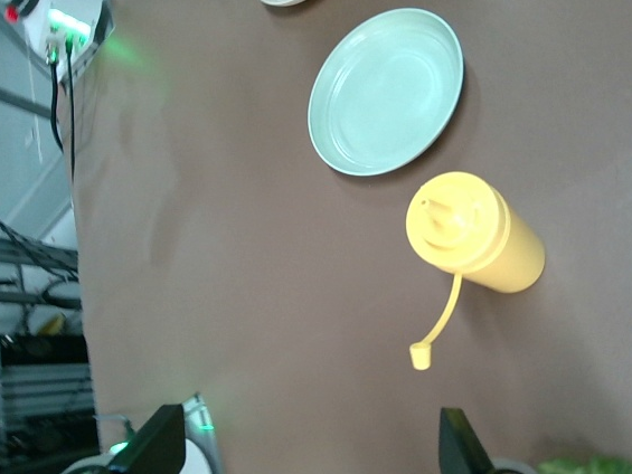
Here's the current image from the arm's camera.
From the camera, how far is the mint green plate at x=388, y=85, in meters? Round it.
0.51
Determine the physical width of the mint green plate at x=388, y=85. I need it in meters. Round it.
0.20
